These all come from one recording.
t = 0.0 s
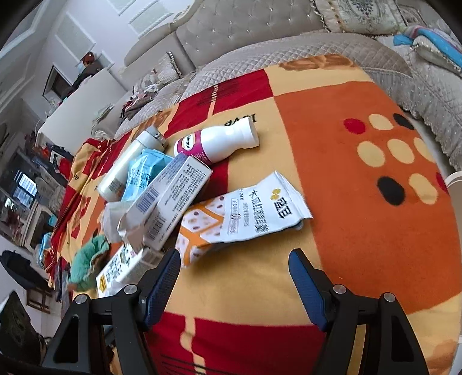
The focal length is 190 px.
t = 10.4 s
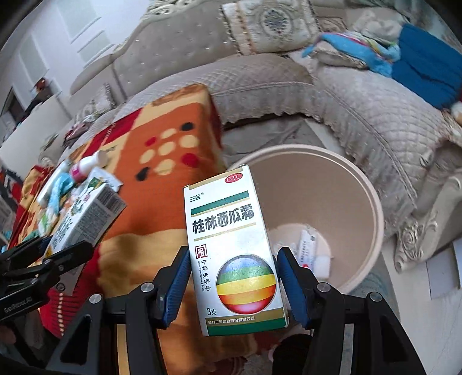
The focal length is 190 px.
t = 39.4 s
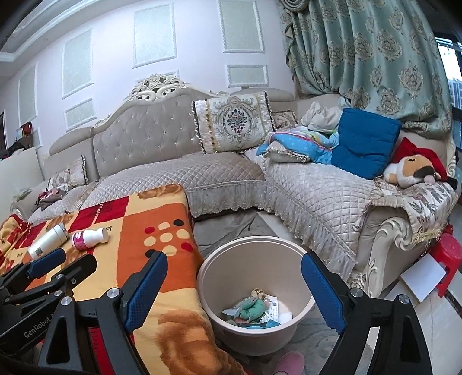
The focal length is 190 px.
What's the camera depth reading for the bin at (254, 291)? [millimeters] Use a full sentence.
As far as I can tell, the bin at (254, 291) is 521 mm from the camera.

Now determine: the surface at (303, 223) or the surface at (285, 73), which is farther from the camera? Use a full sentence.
Looking at the surface at (303, 223) and the surface at (285, 73), the one further back is the surface at (285, 73).

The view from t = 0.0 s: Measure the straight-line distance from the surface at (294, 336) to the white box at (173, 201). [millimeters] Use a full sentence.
The Euclidean distance from the surface at (294, 336) to the white box at (173, 201) measures 162 mm.

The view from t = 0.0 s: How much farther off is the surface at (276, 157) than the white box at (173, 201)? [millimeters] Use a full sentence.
From the camera, the surface at (276, 157) is more distant than the white box at (173, 201) by 37 mm.

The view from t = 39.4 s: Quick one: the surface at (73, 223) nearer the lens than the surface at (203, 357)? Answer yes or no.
No.

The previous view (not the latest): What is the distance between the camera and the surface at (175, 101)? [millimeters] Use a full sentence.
The estimated depth of the surface at (175, 101) from the camera is 457 mm.

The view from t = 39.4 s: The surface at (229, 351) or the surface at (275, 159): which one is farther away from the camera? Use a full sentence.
Of the surface at (229, 351) and the surface at (275, 159), the more remote from the camera is the surface at (275, 159).

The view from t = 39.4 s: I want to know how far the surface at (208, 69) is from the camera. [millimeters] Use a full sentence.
The z-distance from the camera to the surface at (208, 69) is 1712 mm.

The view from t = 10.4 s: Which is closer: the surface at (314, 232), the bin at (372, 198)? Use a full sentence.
In the depth comparison of the surface at (314, 232) and the bin at (372, 198), the closer one is the bin at (372, 198).

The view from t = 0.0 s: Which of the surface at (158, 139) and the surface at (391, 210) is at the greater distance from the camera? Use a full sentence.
Of the surface at (158, 139) and the surface at (391, 210), the one farther from the camera is the surface at (158, 139).

